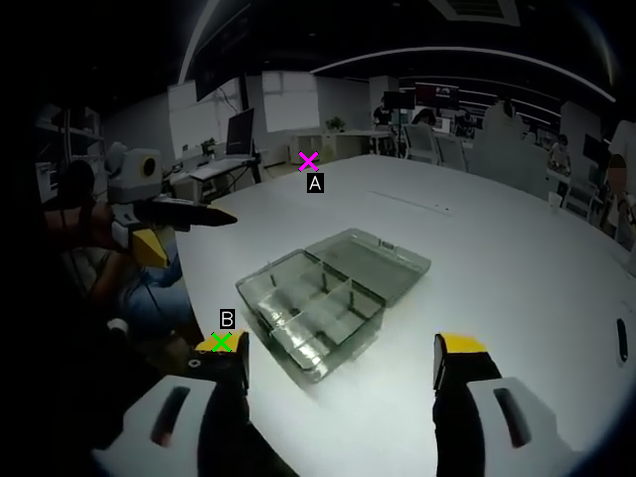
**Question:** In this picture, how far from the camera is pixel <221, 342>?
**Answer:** Approximately 91 millimeters.

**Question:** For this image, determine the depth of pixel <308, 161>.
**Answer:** It's roughly 4805 millimeters from the lens.

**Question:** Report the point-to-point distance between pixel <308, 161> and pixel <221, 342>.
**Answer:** Looks like 5156 millimeters.

